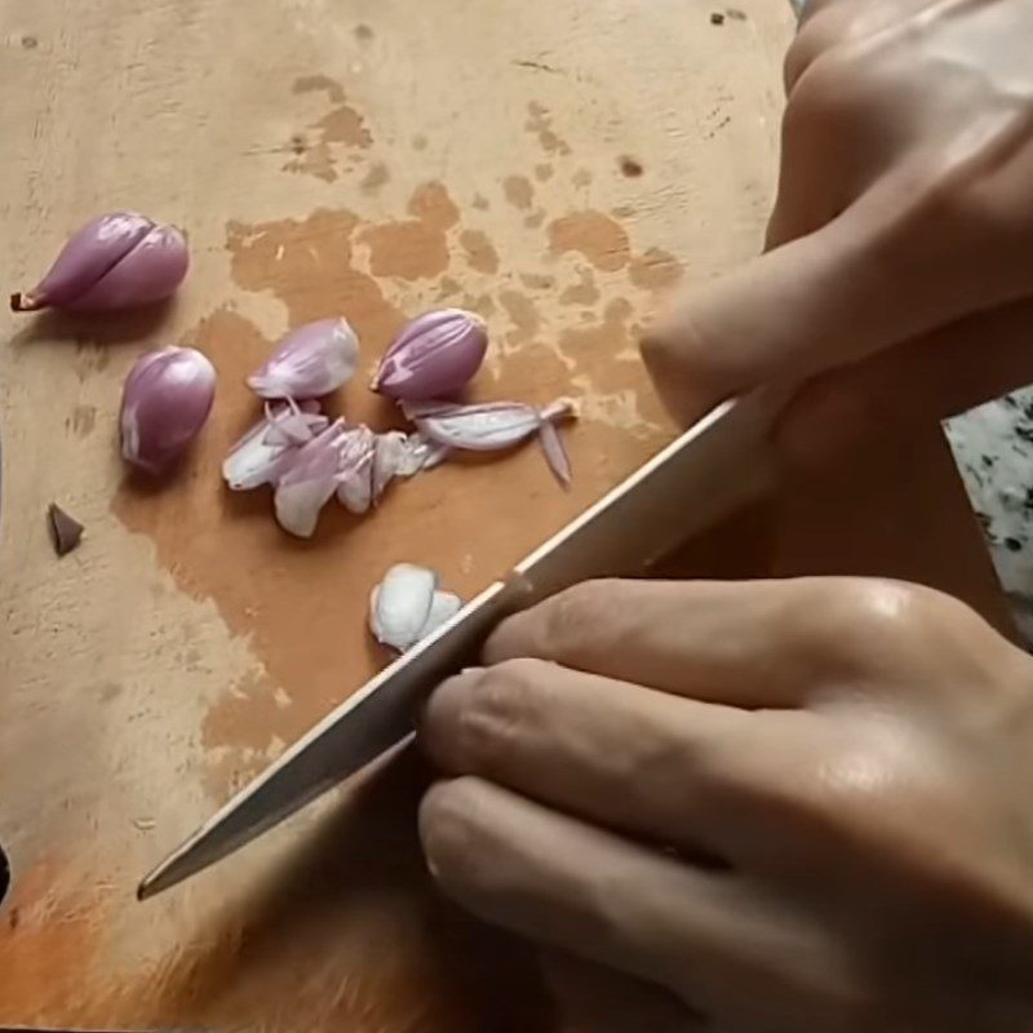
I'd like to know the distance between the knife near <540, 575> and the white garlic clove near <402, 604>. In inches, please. About 1.5 inches
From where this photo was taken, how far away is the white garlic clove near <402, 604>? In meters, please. About 0.630 meters
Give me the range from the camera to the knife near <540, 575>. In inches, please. About 24.0 inches
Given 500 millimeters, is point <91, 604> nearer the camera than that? Nope
